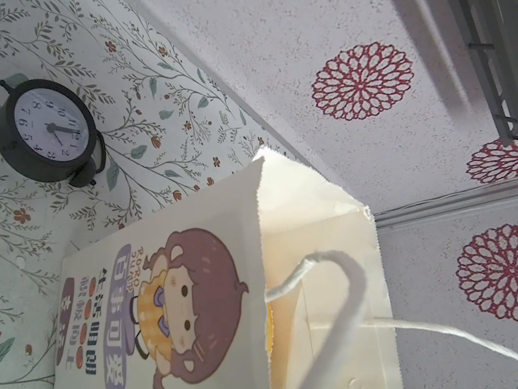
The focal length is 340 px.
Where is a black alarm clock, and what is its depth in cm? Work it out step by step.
Location: (45, 130)
Edges: (44, 181), (57, 83)
Apparent span = √((57 − 44)² + (181 − 83)²) = 99 px
Physical span ≈ 9.5 cm
Depth = focal length × physical span / apparent span = 340 × 9.5 / 99 = 32.6 cm
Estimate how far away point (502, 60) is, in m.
0.401
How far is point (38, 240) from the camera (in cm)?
33.8
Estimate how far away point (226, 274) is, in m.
0.156
